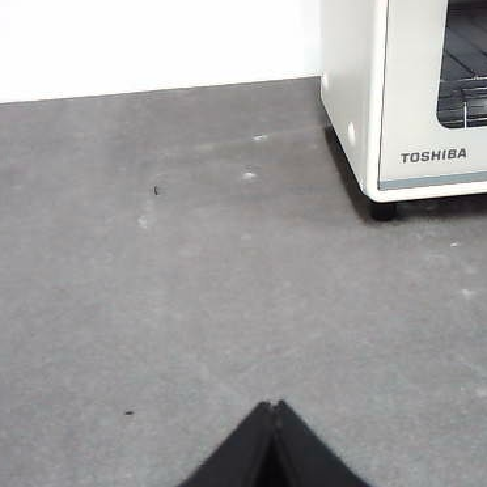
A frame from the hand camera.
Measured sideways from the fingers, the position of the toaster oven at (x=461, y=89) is 11.2 centimetres to the right.
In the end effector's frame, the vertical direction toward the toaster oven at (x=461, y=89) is up.
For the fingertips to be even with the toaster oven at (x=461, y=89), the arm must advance 26.0 centimetres.
